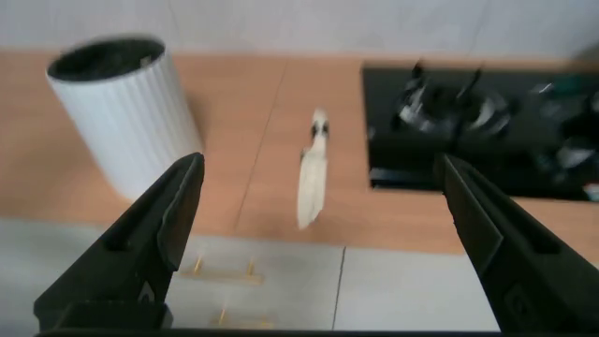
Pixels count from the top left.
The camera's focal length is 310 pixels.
<question>At what distance from the camera does pixel (118, 127) appear, in inches?</question>
<answer>Maybe 14.7 in.</answer>
<question>Depth ordering question: pixel (221, 110) in front of pixel (96, 132) relative to the camera? Yes or no?</question>
<answer>no</answer>
<question>What's the depth of pixel (255, 162) in this frame, in inches?</question>
<answer>Estimated at 20.9 in.</answer>
